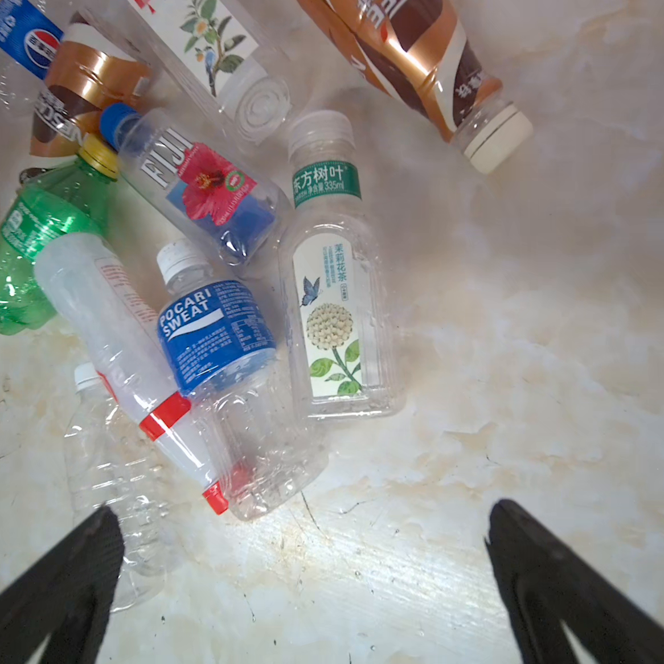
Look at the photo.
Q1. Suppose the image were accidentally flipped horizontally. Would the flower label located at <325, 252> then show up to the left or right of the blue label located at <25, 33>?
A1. left

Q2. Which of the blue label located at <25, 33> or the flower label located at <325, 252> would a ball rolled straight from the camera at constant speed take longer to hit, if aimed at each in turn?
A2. the blue label

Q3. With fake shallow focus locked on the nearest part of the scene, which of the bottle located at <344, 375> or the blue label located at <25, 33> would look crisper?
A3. the bottle

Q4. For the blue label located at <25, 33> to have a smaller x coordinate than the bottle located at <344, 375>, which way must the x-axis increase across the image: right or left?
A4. right

